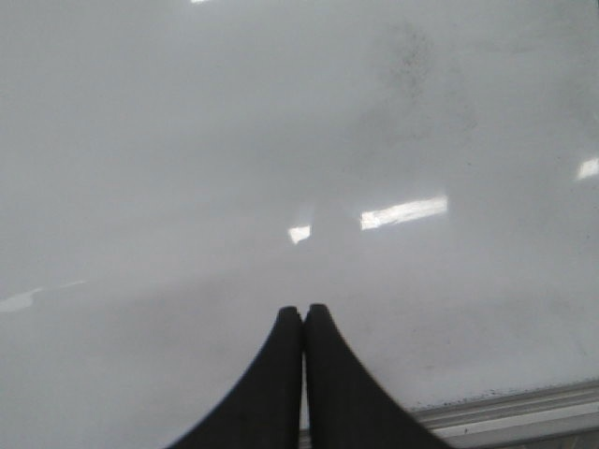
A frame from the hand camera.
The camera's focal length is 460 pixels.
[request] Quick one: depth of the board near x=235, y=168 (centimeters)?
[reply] 20.0 cm or so.
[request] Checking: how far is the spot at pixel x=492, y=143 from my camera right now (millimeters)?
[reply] Somewhere near 191 mm.
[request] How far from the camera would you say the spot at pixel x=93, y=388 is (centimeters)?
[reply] Its depth is about 21.0 cm.
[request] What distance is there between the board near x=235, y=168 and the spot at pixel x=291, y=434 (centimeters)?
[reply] roughly 14.8 cm
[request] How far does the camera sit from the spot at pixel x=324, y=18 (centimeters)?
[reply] 19.4 cm, roughly.
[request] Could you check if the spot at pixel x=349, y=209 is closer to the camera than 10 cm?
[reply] No.
